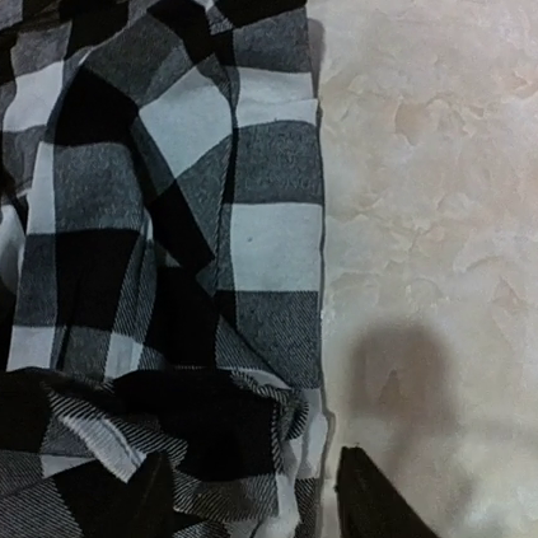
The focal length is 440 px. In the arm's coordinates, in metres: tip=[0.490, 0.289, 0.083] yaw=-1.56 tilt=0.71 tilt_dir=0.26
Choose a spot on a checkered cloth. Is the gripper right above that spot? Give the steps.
Checkered cloth: pixel (113, 218)
Spot straight below the gripper: (271, 452)
Gap right in the image ≈ -0.062 m
Gap up in the image ≈ 0.081 m
Image right, in the arm's axes = (cos(yaw), sin(yaw)) = (cos(-1.56), sin(-1.56)) = (0.011, -1.000)
Image up, in the arm's axes = (-sin(yaw), cos(yaw)) = (1.000, 0.011)
Move = gap right × image right + gap up × image up = -0.062 × (0.011, -1.000) + 0.081 × (1.000, 0.011) = (0.080, 0.063) m
New position = tip + move = (0.490, 0.289) + (0.080, 0.063) = (0.570, 0.352) m
Length of the move = √(0.080² + 0.063²) = 0.102 m
Lined up (within 0.02 m)? 0.102 ≥ 0.02, so no
